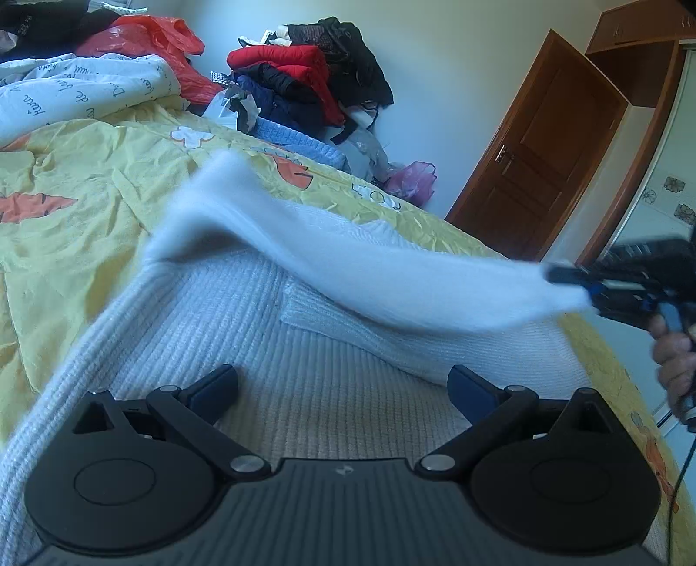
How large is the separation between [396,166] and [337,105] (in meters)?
0.591

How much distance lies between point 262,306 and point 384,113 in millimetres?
2189

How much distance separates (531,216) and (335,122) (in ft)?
5.402

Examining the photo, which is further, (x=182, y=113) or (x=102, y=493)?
(x=182, y=113)

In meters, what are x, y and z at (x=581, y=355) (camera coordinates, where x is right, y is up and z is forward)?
(0.397, -0.109, 0.431)

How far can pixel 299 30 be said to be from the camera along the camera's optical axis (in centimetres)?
136.7

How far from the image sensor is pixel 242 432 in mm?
118

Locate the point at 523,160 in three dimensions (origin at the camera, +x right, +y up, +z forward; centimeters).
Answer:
(131.1, 94.2, 198.1)

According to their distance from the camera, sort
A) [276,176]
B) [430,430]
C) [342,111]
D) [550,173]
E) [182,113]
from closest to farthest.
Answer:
[430,430], [276,176], [182,113], [342,111], [550,173]

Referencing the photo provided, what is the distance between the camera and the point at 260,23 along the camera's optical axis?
1.678m

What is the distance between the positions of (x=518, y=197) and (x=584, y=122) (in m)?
0.884

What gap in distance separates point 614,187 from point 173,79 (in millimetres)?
2733

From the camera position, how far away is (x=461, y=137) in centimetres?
200.7

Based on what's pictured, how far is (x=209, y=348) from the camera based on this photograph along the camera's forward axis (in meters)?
0.140

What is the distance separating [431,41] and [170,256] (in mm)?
2354

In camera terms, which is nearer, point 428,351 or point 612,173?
point 428,351

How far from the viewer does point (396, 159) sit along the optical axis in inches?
83.70

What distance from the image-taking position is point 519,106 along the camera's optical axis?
70.22 inches

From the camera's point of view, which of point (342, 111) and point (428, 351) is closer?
point (428, 351)

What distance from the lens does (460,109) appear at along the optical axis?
1.911 metres

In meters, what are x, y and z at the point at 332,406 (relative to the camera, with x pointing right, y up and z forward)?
(-0.006, -0.058, 0.154)

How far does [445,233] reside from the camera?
58.2 cm

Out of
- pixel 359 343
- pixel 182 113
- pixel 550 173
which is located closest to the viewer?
pixel 359 343
